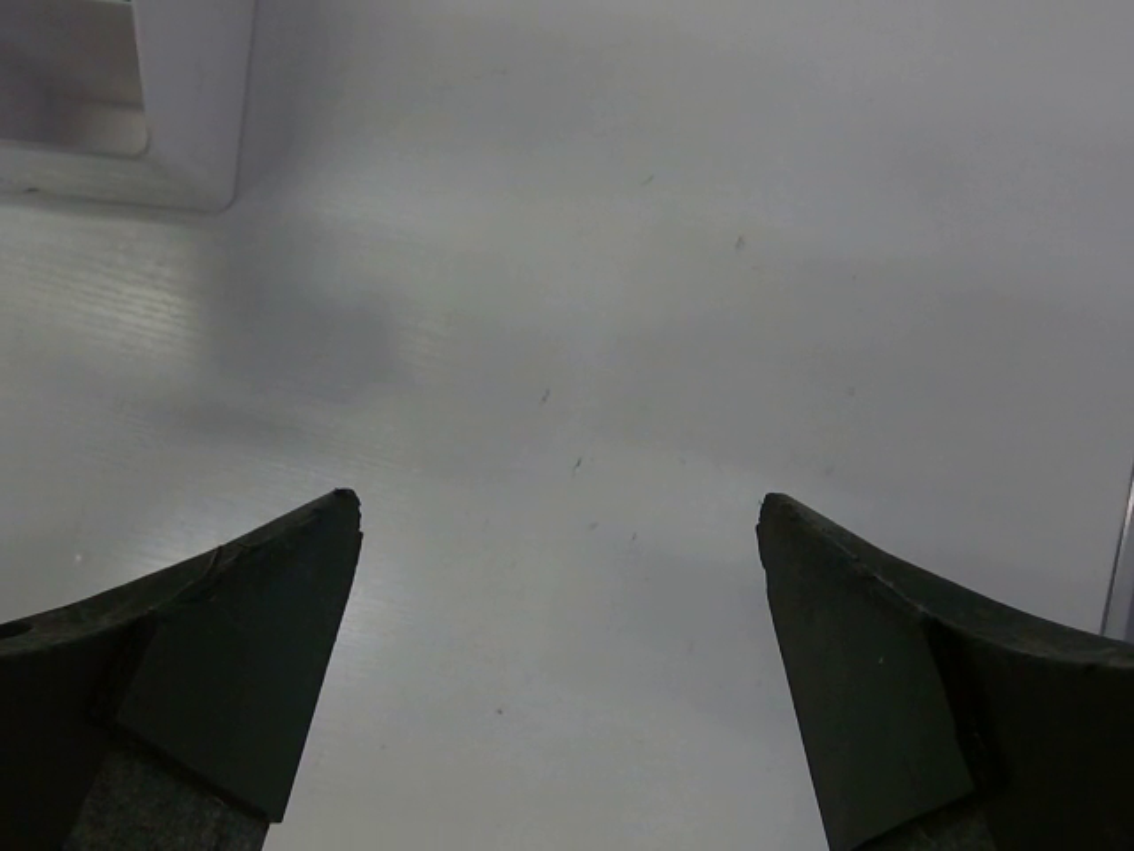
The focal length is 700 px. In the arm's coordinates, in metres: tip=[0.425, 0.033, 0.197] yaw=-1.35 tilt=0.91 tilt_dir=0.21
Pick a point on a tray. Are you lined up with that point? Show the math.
Tray: pixel (169, 107)
Spot straight below the gripper: (570, 474)
Error right in the image ~ -0.155 m
Error up in the image ~ 0.145 m
Image right, in the arm's axes = (cos(yaw), sin(yaw)) = (cos(-1.35), sin(-1.35)) = (0.219, -0.976)
Image up, in the arm's axes = (-sin(yaw), cos(yaw)) = (0.976, 0.219)
Move = error right * image right + error up * image up = -0.155 * (0.219, -0.976) + 0.145 * (0.976, 0.219) = (0.108, 0.183) m
Goal = tip + move = (0.425, 0.033) + (0.108, 0.183) = (0.533, 0.216) m
Length of the move = sqrt(0.108**2 + 0.183**2) = 0.212 m
Lined up (within 0.02 m)? 0.212 >= 0.02, so no
